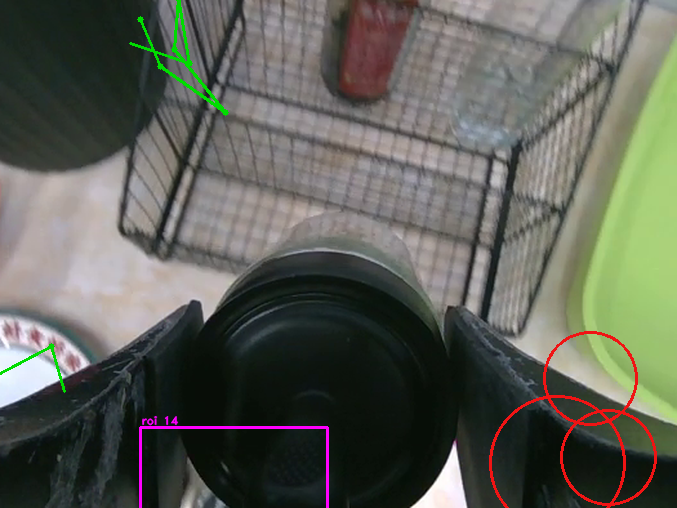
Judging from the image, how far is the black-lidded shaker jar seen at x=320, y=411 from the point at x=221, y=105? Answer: Around 41.3 centimeters.
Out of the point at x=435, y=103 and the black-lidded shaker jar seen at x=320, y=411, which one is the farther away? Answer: The point at x=435, y=103.
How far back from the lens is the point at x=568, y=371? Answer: Around 45.7 centimeters.
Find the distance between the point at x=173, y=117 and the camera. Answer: Around 47.5 centimeters.
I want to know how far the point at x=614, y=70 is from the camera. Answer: Around 29.8 centimeters.
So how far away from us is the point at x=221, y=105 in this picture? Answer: Around 48.0 centimeters.
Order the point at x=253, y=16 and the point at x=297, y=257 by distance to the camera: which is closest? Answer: The point at x=297, y=257.
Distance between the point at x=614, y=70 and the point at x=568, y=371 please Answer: Around 25.6 centimeters.
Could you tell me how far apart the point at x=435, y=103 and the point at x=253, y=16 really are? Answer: Around 18.2 centimeters.
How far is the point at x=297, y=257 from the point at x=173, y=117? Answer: Around 39.0 centimeters.
